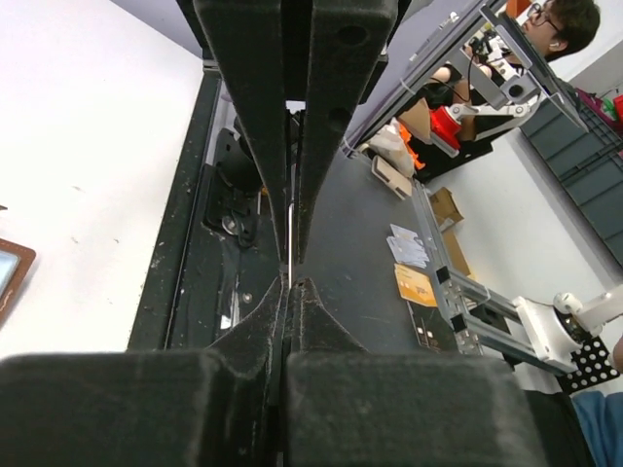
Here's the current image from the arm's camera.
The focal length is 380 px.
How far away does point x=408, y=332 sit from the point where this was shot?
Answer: 60.5 centimetres
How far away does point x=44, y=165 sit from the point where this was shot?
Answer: 36.8 centimetres
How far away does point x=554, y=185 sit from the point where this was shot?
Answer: 224.4 centimetres
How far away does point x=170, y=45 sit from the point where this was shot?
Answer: 63.3 centimetres
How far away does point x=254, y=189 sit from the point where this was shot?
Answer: 51.8 centimetres
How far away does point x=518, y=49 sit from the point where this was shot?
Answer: 53.3 centimetres
